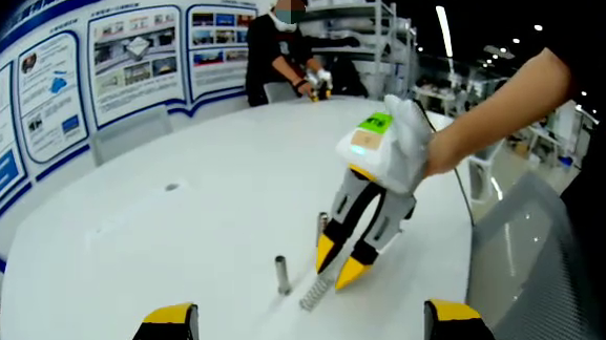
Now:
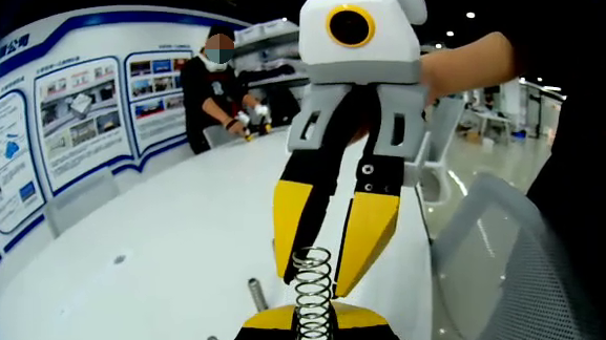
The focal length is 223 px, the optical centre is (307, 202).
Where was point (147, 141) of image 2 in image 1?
[202, 88]
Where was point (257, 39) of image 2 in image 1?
[325, 8]
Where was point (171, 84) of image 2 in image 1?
[233, 38]
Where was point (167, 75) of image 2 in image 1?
[230, 28]
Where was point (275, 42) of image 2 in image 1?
[342, 14]
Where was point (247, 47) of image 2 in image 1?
[312, 14]
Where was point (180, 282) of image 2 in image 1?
[238, 213]
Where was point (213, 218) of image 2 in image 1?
[274, 163]
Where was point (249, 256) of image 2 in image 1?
[310, 200]
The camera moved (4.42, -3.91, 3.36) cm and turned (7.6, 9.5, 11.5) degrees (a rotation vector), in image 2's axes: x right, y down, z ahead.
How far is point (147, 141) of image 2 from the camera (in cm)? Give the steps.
Same point in image 1: (202, 88)
Lens distortion: too large to triangulate
Depth: about 181.5 cm
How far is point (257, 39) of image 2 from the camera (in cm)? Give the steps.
Same point in image 1: (325, 8)
Lens distortion: too large to triangulate
Depth: about 201.8 cm
